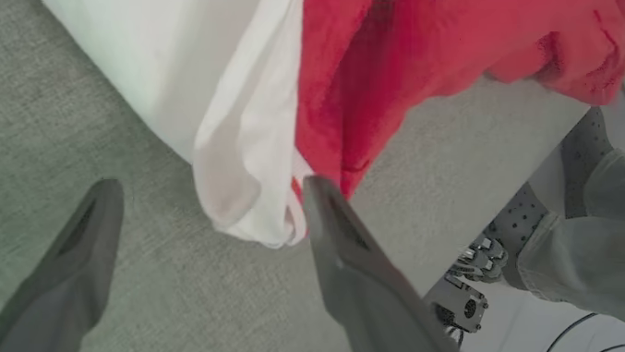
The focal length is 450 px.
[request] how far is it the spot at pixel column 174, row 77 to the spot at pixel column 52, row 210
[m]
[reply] 0.048 m.
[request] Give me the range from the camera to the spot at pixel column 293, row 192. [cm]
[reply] 13.3 cm.
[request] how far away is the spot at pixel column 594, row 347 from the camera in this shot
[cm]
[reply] 111.0 cm.
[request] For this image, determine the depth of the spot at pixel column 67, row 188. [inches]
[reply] 4.4 in.
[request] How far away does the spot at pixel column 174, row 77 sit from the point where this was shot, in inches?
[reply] 4.4 in.
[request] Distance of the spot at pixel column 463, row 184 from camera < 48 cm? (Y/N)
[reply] Y.
